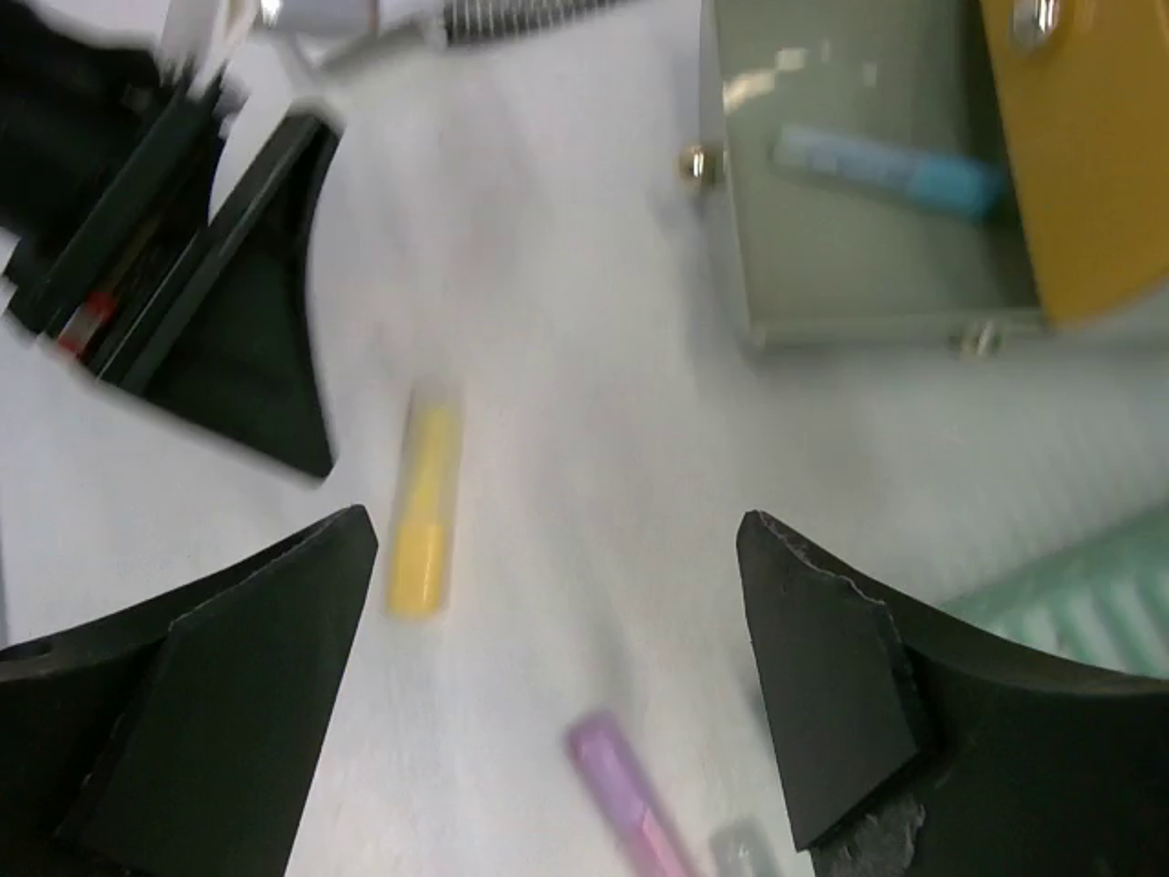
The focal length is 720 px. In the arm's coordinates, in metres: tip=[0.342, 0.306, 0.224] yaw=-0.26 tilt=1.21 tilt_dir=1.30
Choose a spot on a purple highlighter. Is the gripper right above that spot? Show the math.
Purple highlighter: pixel (603, 757)
Where the gripper would land: (556, 618)
Gap right in the picture: about 0.023 m
Gap up in the picture: about -0.062 m
Picture right, in the arm's axes = (cos(yaw), sin(yaw)) = (cos(-0.26), sin(-0.26)) = (0.966, -0.257)
Picture up, in the arm's axes = (-sin(yaw), cos(yaw)) = (0.257, 0.966)
Move = gap right * picture right + gap up * picture up = 0.023 * (0.966, -0.257) + (-0.062) * (0.257, 0.966) = (0.006, -0.066) m
New position = tip + move = (0.342, 0.306) + (0.006, -0.066) = (0.348, 0.240) m
Length of the move = sqrt(0.006^2 + (-0.066)^2) = 0.066 m
Lined up (within 0.02 m)? 0.066 >= 0.02, so no
